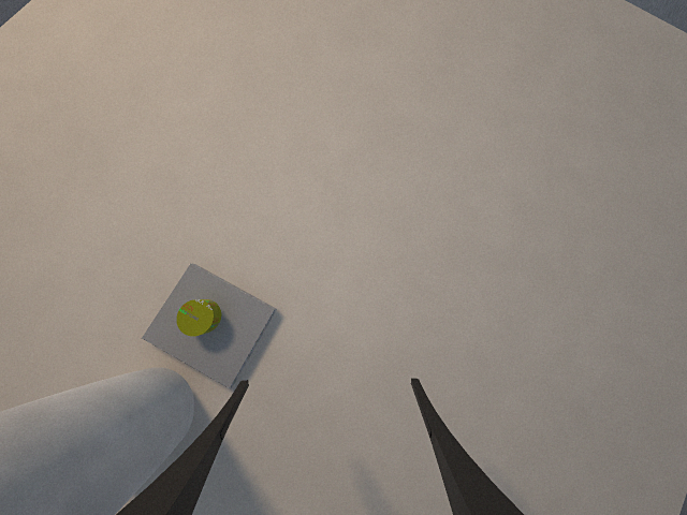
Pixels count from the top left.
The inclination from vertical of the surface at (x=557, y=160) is 90 degrees.
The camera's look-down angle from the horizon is 80 degrees.
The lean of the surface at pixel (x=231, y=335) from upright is 90 degrees.
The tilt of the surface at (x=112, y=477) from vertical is 1 degree.
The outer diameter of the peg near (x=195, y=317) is 0.031 m.
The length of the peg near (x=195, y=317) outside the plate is 0.015 m.
